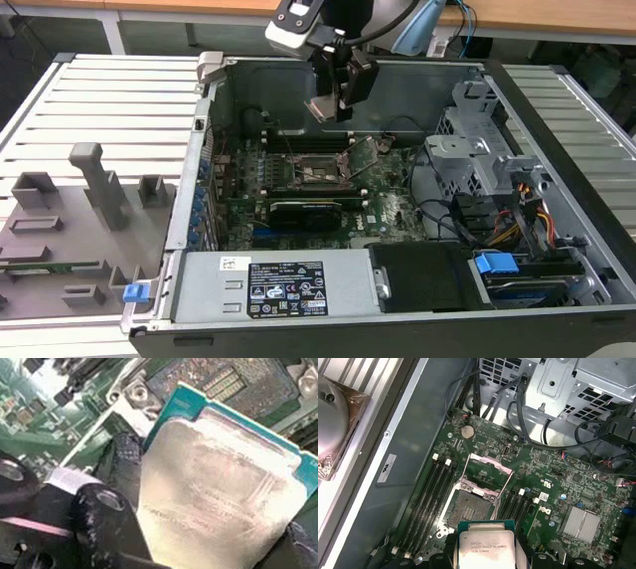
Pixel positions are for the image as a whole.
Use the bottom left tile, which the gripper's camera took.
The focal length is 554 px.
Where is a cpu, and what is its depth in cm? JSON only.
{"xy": [220, 497], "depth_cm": 14.3}
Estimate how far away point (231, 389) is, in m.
0.28
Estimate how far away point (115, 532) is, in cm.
10.4
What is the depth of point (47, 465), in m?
0.30
